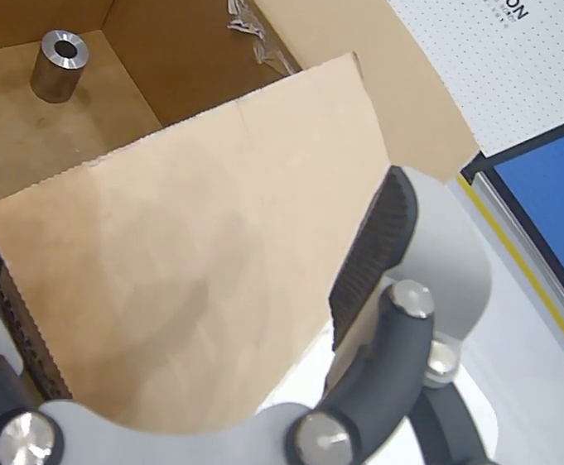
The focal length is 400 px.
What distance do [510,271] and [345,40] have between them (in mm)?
2262

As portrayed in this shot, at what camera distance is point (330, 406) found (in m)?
0.072

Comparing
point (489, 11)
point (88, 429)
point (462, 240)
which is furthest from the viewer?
point (489, 11)

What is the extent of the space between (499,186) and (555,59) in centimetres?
73.6

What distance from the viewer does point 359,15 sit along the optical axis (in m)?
0.321

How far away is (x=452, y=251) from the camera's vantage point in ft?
0.294

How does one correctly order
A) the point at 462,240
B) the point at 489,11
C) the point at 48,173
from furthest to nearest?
the point at 489,11 → the point at 48,173 → the point at 462,240

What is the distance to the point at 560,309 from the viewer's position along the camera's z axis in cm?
248.7

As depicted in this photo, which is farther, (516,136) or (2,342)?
(516,136)

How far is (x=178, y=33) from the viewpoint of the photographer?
31.3 cm

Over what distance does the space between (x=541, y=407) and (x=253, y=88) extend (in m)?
2.221

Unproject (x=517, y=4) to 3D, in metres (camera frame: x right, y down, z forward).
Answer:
(1.105, -1.038, 1.883)

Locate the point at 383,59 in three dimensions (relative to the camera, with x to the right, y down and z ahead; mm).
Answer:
(84, -137, 328)

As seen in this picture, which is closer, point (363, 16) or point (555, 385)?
point (363, 16)

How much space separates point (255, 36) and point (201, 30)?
5.1 cm

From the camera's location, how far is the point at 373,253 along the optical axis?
0.096m

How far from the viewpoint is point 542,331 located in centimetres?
227.5

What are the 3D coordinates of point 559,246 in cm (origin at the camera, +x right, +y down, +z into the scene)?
(148.5, 7.7, 249.1)

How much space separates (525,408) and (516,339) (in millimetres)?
278

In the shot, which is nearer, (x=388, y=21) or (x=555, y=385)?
(x=388, y=21)

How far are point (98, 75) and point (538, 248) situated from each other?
9.020 feet

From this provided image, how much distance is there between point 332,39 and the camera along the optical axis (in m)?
0.302

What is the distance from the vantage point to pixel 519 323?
7.085 ft
